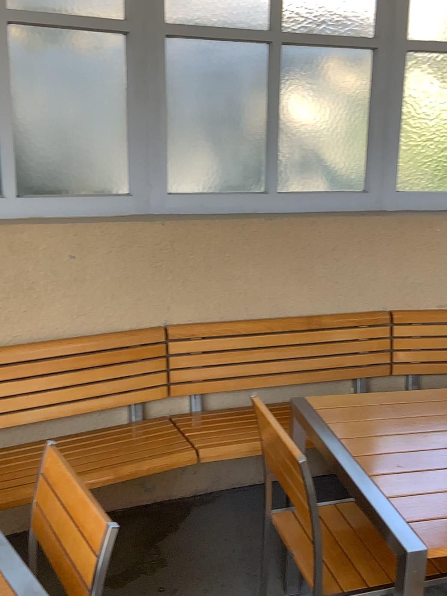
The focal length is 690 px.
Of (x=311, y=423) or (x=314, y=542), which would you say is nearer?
(x=314, y=542)

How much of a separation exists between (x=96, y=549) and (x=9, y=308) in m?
1.43

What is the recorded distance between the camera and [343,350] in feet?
10.3

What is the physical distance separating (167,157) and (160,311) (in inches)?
26.2

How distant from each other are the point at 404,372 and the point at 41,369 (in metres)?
1.65

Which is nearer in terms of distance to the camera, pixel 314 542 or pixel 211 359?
pixel 314 542

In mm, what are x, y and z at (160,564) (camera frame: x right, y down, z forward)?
(-237, 1011, 2641)

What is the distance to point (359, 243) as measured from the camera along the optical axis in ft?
10.3

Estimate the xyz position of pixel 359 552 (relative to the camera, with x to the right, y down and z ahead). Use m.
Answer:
(0.40, 0.74, 2.00)

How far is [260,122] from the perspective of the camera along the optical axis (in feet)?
9.99

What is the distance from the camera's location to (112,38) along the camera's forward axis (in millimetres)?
2779

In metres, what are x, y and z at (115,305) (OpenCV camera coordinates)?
(-0.45, 0.03, 2.87)

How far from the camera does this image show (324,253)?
10.2ft

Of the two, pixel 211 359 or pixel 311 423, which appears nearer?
pixel 311 423

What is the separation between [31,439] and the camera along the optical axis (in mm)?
2752

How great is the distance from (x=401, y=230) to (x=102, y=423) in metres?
1.59

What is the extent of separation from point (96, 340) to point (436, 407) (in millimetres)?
1341

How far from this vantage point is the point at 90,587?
4.87 feet

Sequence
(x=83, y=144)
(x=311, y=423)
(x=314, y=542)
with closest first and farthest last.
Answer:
(x=314, y=542)
(x=311, y=423)
(x=83, y=144)

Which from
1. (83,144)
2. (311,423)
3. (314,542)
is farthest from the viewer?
(83,144)

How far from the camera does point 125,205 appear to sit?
287 centimetres

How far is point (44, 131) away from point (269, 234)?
1.03 m

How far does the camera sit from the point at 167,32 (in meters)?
2.81
